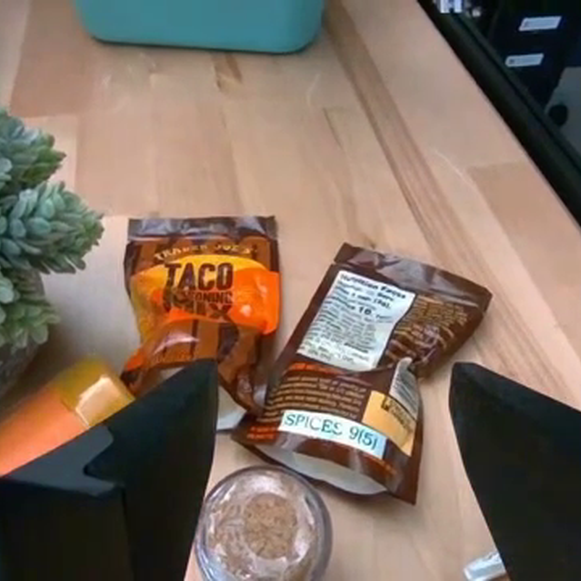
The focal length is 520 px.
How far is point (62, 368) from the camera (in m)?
0.23
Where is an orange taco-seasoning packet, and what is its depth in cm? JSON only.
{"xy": [202, 260], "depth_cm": 26.6}
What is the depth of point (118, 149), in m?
0.33
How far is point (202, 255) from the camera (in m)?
0.27
